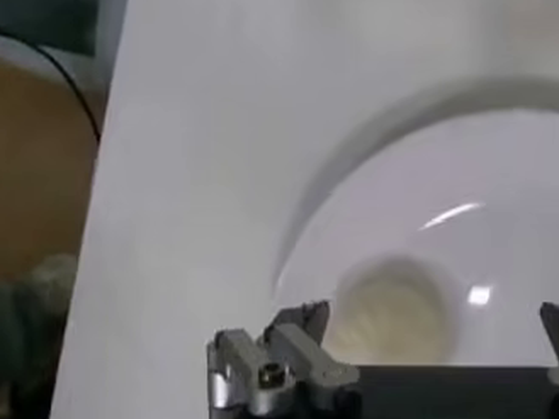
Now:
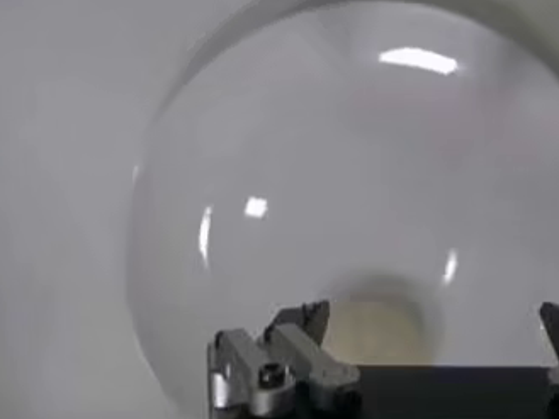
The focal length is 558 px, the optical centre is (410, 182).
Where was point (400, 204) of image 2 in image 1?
[525, 295]
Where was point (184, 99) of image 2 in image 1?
[318, 216]
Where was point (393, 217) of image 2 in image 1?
[519, 308]
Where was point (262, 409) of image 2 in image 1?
on the gripper
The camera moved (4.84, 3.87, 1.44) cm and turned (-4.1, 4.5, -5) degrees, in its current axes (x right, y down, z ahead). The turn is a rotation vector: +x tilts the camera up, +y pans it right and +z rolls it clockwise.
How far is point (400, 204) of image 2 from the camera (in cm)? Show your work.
Match in image 1: (525, 295)
Lens distortion: small
Without the rotation = (525, 295) rotated by (4.1, -4.5, 5) degrees = (471, 260)
Shift in x = 471 − 400 = 71 px
Pixels from centre = 471 − 410 = 61 px
Depth = (focal length × move right − pixels from centre × move ahead) / shift = (558 × 4.84 − 61 × 1.44) / 71 = (2700.72 − 87.84) / 71 = 2612.88 / 71 = 36.8 cm
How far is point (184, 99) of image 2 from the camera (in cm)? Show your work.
Match in image 1: (318, 216)
Lens distortion: small
Without the rotation = (318, 216) rotated by (4.1, -4.5, 5) degrees = (272, 166)
Shift in x = 272 − 184 = 88 px
Pixels from centre = 272 − 410 = -138 px
Depth = (focal length × move right − pixels from centre × move ahead) / shift = (558 × 4.84 − (-138) × 1.44) / 88 = (2700.72 − (-198.72)) / 88 = 2899.44 / 88 = 32.9 cm
